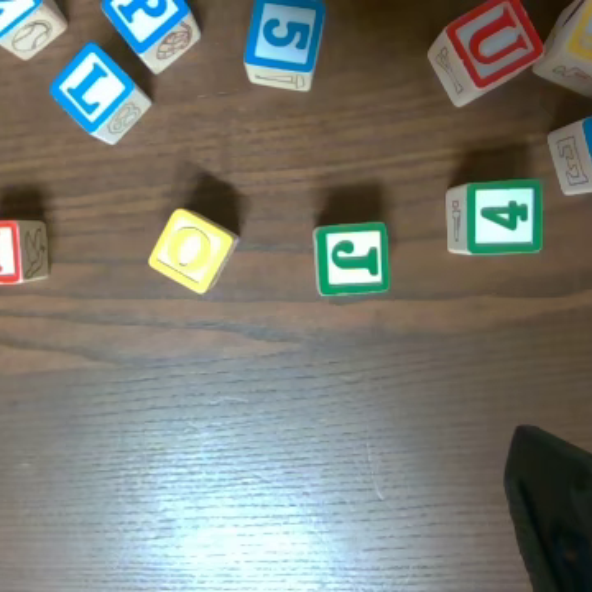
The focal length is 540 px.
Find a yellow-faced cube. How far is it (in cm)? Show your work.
Pixel: (196, 244)
Edge pixels: (161, 235), (223, 266)
Size in pixels = sqrt((223 - 161)^2 + (266 - 235)^2) = 69 px
Physical size ≈ 3.1 cm
Distance = focal length * physical size / size in pixels = 540 * 3.1 / 69 = 24.3 cm
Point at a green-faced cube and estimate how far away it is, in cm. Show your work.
Pixel: (495, 216)
Edge pixels: (494, 183), (494, 254)
Size in pixels = 254 - 183 = 71 px
Physical size ≈ 2.9 cm
Distance = focal length * physical size / size in pixels = 540 * 2.9 / 71 = 22.1 cm
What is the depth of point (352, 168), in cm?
25.6
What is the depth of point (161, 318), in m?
0.276
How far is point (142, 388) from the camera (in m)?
0.282
